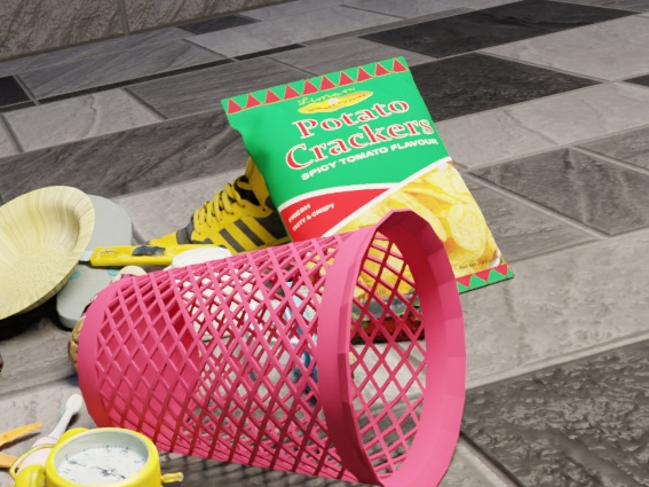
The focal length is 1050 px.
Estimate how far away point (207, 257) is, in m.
0.959
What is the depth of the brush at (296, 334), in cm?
85.1
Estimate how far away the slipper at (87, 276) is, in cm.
113.0
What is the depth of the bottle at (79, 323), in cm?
96.1
